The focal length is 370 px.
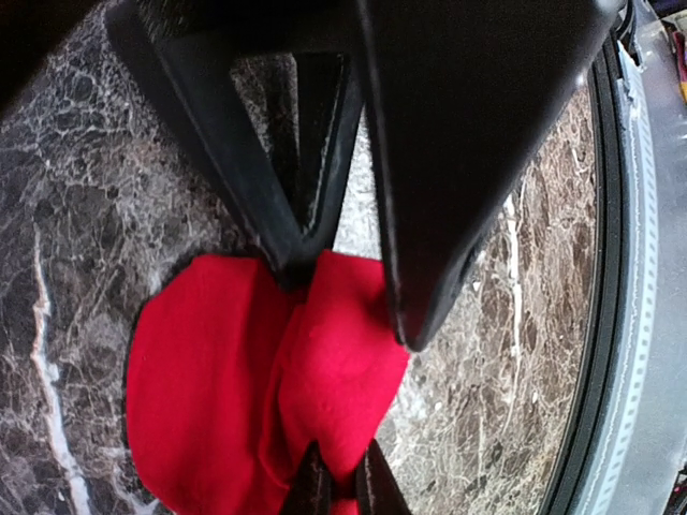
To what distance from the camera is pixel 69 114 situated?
0.078 meters

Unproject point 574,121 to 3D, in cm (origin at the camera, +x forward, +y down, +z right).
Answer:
(17.8, -8.2, 14.3)

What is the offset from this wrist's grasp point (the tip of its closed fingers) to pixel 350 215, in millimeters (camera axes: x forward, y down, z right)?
(22, -65, 3)

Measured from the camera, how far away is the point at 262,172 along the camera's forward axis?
0.246 ft

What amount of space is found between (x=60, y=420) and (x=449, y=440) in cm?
13.2

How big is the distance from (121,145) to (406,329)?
0.085 m

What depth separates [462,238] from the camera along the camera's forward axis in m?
0.043

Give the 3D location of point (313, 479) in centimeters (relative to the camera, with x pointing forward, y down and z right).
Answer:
(6.7, 4.6, -0.4)

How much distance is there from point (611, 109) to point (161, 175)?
295 millimetres

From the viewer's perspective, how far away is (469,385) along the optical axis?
0.131 metres

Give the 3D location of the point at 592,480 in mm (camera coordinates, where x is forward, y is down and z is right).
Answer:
(178, 151, 176)

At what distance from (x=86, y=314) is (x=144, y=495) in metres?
0.055

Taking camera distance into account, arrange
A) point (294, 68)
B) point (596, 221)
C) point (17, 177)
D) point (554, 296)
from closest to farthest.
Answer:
point (17, 177)
point (294, 68)
point (554, 296)
point (596, 221)

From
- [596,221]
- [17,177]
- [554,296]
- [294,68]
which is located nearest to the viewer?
[17,177]

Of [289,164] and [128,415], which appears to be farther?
[289,164]

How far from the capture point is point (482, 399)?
13.4 centimetres

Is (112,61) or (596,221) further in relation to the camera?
(596,221)

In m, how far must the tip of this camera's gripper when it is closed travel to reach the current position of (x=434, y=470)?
0.058

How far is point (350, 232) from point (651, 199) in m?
0.283

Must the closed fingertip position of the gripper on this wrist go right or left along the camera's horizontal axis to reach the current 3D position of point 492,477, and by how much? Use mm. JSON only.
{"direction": "right", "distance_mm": 70}

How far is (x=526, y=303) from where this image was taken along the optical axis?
147mm

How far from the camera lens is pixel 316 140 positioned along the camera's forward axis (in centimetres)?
8.8

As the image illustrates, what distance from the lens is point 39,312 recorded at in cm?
7.4

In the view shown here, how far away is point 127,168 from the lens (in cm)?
8.6

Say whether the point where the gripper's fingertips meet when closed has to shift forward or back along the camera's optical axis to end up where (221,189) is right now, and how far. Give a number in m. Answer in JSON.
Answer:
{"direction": "back", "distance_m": 0.022}

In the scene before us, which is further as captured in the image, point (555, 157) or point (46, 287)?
point (555, 157)

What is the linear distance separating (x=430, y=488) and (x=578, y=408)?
0.367ft
